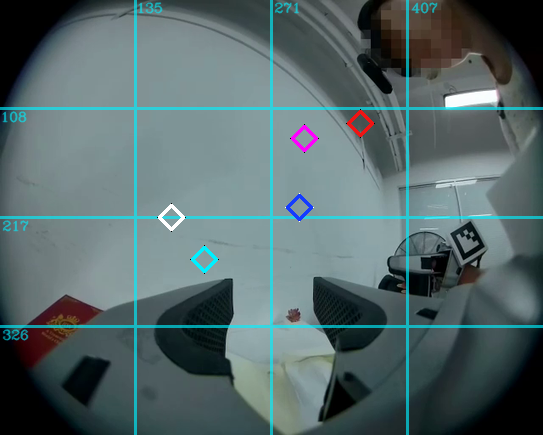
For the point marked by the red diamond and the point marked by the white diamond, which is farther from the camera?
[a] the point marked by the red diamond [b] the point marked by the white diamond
[a]

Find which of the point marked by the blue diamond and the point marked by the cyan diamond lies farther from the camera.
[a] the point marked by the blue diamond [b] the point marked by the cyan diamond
[a]

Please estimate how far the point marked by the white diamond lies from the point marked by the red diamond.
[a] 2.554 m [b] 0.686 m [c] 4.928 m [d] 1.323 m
[a]

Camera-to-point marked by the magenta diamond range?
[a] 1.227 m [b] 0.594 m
[b]

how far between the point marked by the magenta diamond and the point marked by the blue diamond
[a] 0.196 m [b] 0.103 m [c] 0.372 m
[c]

